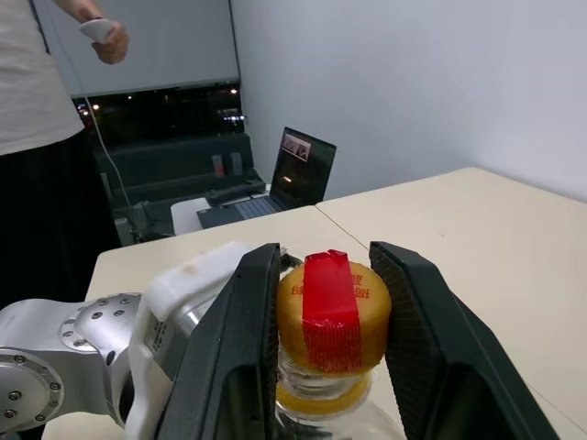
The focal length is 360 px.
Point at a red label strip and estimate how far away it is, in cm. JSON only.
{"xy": [331, 323], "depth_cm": 7.2}
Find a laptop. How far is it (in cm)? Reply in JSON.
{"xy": [304, 158], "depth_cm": 91.5}
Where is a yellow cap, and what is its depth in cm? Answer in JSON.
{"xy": [371, 295], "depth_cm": 7.9}
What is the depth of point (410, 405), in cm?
7.2
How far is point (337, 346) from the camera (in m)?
0.07
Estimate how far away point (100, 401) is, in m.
0.19
